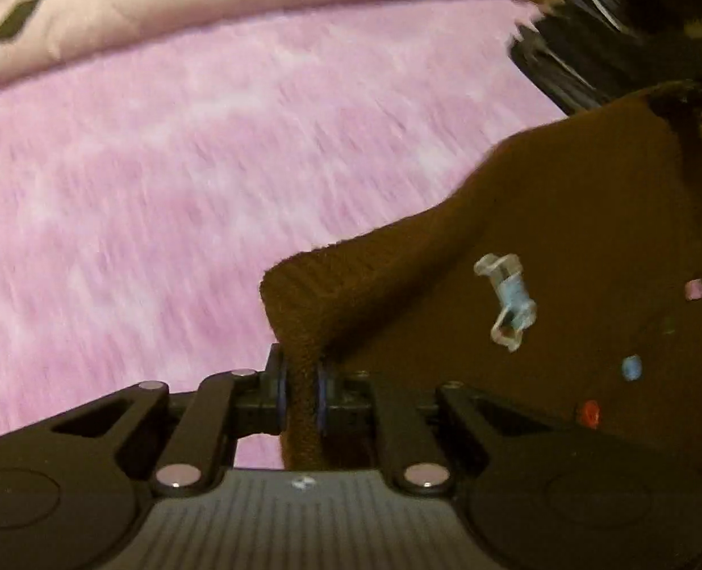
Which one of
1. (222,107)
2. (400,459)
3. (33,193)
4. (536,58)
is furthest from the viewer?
(536,58)

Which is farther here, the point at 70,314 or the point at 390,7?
the point at 390,7

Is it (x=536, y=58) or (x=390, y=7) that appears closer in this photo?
(x=536, y=58)

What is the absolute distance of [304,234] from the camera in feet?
1.158

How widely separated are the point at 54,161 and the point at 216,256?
0.262m

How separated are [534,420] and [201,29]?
0.735 m

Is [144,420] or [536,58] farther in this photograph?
[536,58]

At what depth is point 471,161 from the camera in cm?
43.0

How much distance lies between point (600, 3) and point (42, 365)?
73.4cm

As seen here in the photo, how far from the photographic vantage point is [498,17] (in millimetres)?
708

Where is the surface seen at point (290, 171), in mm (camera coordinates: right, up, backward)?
(-58, 111, -395)

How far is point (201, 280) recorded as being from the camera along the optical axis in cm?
31.9

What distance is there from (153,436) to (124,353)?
239 mm

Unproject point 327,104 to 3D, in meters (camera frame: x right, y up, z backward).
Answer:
(-0.024, 0.212, -0.463)

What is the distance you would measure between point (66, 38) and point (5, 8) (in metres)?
0.245

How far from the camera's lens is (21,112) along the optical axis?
43.5 centimetres

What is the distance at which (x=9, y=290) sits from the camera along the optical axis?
288 mm

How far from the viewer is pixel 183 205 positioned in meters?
0.359

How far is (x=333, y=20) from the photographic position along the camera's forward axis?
2.023 feet

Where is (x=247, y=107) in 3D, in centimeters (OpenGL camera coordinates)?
(-11.9, 20.9, -45.0)

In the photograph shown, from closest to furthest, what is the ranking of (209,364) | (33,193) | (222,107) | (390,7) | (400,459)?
(400,459) < (209,364) < (33,193) < (222,107) < (390,7)

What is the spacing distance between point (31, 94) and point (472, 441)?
2.370ft

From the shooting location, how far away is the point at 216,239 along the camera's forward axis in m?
0.341
